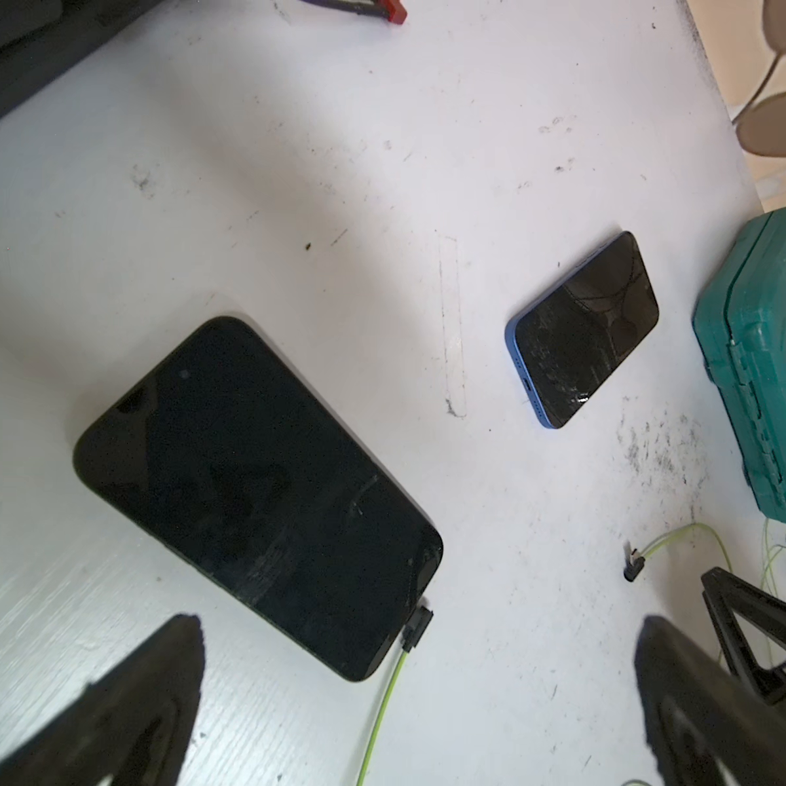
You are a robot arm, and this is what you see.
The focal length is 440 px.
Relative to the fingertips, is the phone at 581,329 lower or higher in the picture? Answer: higher
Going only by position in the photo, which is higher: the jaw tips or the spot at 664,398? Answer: the spot at 664,398
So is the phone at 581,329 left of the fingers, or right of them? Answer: right
